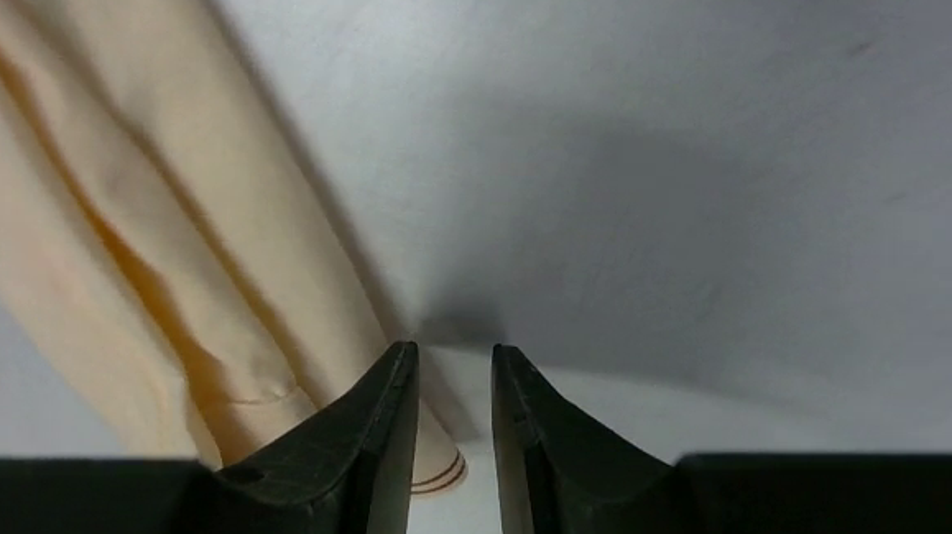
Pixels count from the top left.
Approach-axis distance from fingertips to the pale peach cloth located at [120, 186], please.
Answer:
about 0.018 metres
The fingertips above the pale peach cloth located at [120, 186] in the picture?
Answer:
no
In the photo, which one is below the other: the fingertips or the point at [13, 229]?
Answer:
the fingertips
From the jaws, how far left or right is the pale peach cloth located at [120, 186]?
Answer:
left by 0.067 metres
